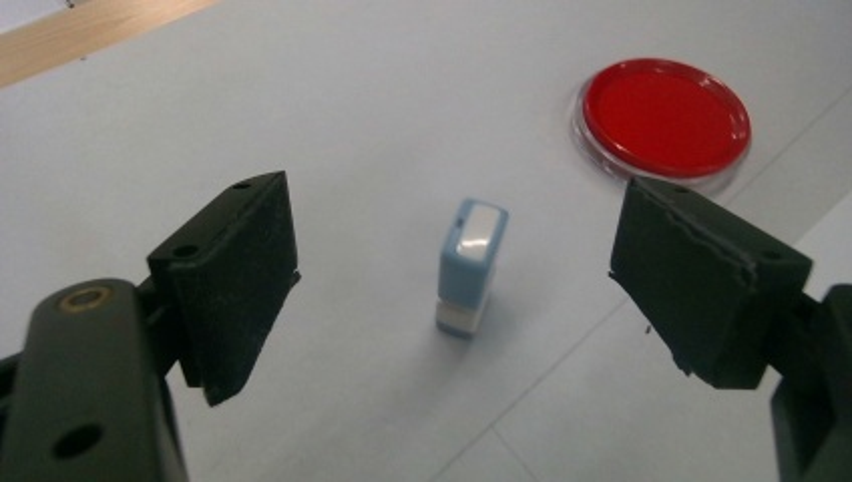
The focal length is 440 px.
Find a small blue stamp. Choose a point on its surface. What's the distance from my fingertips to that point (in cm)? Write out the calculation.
Where the fingertips would meet: pixel (445, 222), depth ≈ 10.8 cm
Small blue stamp: pixel (469, 264), depth ≈ 12.0 cm
Forward = object depth − fingertip depth = 12.0 − 10.8 = 1.2 cm
Right of the fingertips ≈ 0.7 cm
Down from the fingertips ≈ 1.1 cm
Total distance = √(forward² + right² + down²) = √(1.2² + 0.7² + 1.1²) = 1.8 cm
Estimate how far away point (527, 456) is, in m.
0.146
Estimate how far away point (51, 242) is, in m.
0.188
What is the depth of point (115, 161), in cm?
21.0
